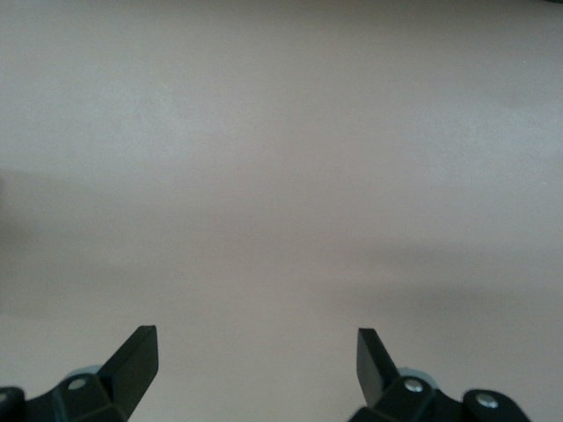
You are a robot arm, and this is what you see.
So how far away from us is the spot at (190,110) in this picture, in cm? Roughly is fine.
55 centimetres

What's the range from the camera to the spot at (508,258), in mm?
566 millimetres

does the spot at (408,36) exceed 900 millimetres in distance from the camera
no

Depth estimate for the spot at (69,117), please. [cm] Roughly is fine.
55 centimetres

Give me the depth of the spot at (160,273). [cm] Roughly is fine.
58 centimetres

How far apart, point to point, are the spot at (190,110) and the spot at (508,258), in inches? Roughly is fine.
23 inches

